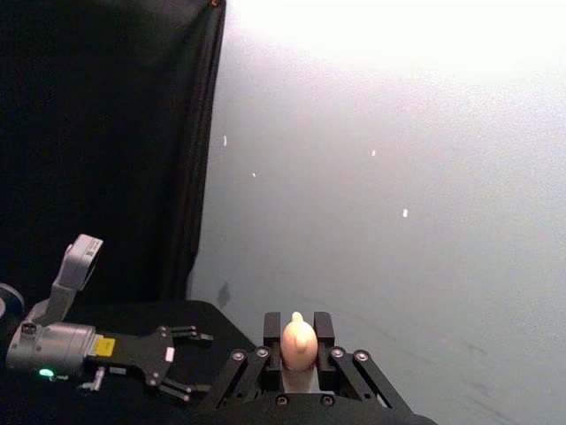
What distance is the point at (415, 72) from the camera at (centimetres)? About 50.6 centimetres.
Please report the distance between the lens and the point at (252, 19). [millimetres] About 907 millimetres from the camera.
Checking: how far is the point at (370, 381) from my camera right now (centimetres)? Roughly 12.6 centimetres from the viewpoint.
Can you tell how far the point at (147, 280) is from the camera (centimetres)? Estimated at 104.6 centimetres.
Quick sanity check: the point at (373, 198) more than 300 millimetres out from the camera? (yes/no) Yes
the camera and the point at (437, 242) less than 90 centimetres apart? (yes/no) Yes
